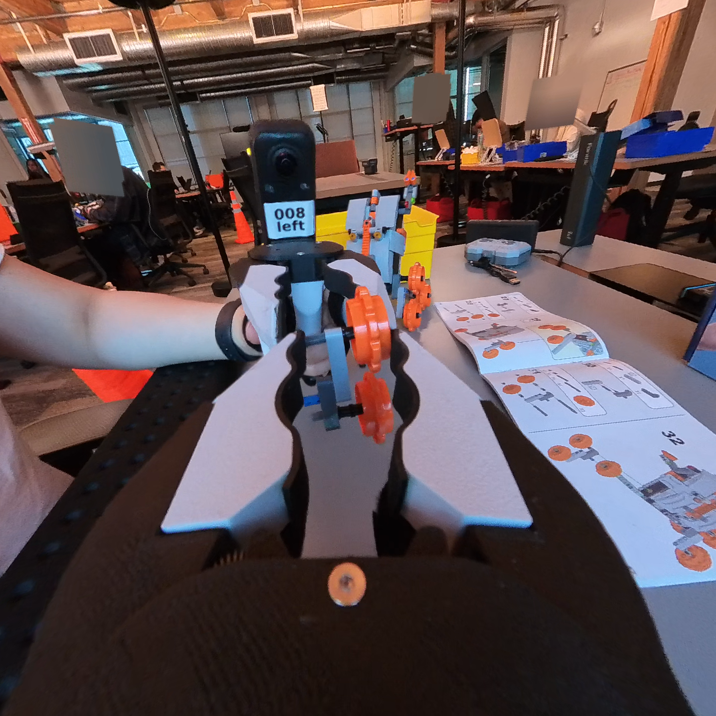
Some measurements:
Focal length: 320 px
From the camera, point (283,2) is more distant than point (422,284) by 451.2 centimeters.
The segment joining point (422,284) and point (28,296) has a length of 41.9 centimeters.
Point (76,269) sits 210.7 centimeters from the camera.
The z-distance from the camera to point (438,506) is 6.6 centimeters.
